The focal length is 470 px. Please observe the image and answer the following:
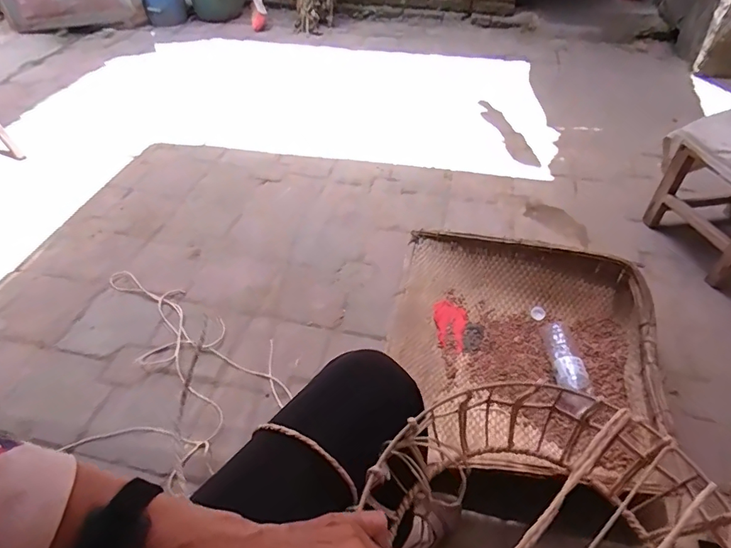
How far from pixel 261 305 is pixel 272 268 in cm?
13.3

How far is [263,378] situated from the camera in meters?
1.02

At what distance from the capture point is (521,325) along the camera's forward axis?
1.14 metres

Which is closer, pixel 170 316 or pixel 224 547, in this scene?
pixel 224 547

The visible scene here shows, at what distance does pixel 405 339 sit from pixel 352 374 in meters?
0.62

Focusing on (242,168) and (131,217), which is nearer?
(131,217)

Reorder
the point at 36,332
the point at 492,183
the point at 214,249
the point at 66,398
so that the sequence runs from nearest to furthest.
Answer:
1. the point at 66,398
2. the point at 36,332
3. the point at 214,249
4. the point at 492,183

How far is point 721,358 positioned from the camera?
1.10 m

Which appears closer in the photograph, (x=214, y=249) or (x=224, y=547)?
(x=224, y=547)

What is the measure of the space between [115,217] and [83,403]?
663 millimetres

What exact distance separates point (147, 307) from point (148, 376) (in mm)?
229

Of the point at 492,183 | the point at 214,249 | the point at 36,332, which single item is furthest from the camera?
the point at 492,183

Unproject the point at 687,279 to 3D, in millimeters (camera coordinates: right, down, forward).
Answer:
(873, 14, 1286)

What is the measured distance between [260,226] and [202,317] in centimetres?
38.8

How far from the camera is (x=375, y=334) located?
112.1 cm

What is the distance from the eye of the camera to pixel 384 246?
134.9 cm

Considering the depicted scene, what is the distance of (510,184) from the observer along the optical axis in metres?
1.62

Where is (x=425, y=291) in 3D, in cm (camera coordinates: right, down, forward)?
(15.2, 4.5, 119.1)

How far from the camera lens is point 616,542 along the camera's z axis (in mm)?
810

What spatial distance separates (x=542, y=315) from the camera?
1.15 meters

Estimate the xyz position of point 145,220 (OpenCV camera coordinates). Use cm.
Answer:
(-67.1, -16.2, 144.4)

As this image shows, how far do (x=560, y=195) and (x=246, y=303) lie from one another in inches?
42.12

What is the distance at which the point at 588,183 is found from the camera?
1.64m
